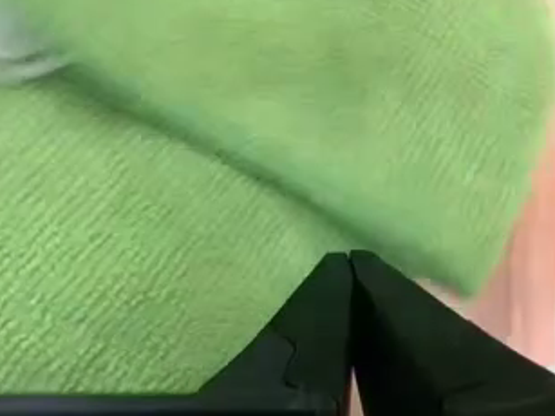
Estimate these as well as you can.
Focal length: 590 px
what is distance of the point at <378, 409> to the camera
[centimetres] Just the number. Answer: 8.5
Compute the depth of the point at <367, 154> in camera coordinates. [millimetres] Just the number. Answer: 140
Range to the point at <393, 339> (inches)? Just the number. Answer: 2.9
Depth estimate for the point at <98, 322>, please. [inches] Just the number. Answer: 4.4
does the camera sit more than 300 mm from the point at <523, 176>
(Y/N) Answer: N.
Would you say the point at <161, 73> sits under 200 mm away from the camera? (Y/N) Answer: Y.
